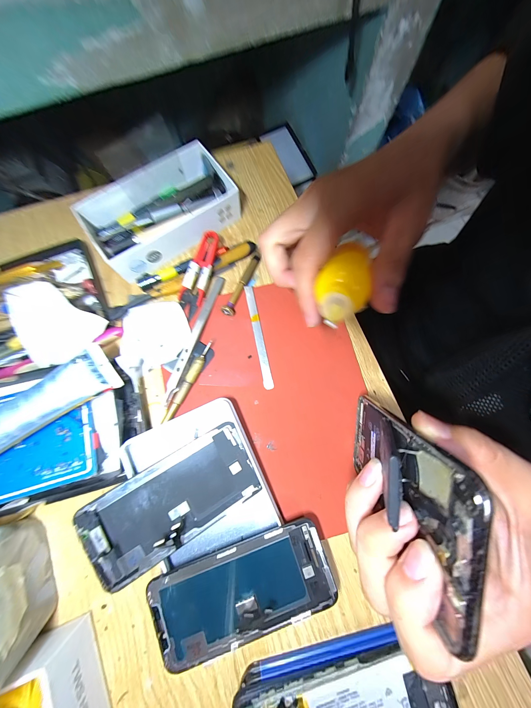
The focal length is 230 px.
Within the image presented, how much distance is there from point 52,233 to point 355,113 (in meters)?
0.590

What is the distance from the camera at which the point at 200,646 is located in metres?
0.179

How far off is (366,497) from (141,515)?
172 mm

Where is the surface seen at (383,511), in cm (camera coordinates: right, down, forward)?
(6.1, 8.2, 12.1)

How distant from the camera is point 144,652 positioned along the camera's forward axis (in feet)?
0.636

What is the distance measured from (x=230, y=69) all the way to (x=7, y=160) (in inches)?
20.88

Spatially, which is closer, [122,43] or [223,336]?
[223,336]

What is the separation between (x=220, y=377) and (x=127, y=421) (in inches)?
3.87

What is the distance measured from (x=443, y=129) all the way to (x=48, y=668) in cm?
48.1

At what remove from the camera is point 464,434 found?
0.384ft

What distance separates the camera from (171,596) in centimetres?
18.2

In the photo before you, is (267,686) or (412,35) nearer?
(267,686)

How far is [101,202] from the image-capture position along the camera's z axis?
9.73 inches

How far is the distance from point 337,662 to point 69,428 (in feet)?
0.944

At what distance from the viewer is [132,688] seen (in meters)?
0.189

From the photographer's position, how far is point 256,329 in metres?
0.245

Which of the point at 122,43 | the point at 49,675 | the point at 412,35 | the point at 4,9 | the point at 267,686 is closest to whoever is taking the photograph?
the point at 49,675

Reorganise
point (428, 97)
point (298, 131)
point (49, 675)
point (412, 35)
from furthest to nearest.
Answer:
point (428, 97)
point (298, 131)
point (412, 35)
point (49, 675)

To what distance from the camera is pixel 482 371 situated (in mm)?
220

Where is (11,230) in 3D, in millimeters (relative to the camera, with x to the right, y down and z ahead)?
(-300, -146, 277)

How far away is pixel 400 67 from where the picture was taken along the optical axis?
0.414 meters

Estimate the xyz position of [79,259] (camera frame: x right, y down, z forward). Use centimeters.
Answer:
(-21.0, -10.6, 26.4)

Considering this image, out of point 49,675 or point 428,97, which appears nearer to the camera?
point 49,675
